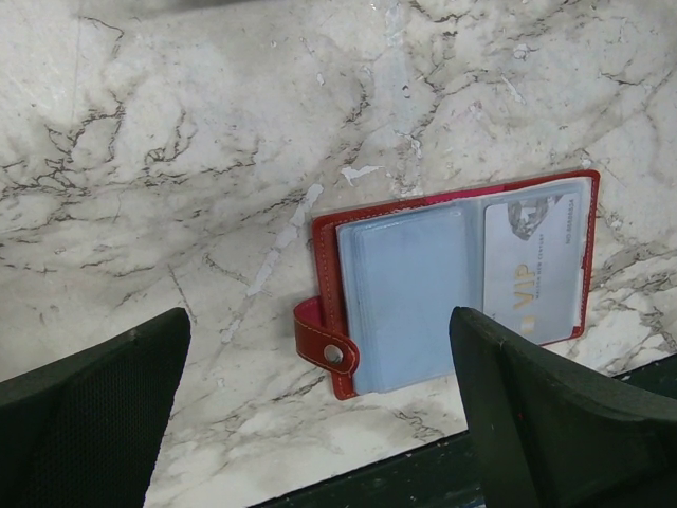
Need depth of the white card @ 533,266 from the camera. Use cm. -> 24.8
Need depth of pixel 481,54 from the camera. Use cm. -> 21.4
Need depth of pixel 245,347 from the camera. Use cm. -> 23.1
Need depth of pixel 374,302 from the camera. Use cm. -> 22.5
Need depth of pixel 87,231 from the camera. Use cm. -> 19.5
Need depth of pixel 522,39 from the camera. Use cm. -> 21.7
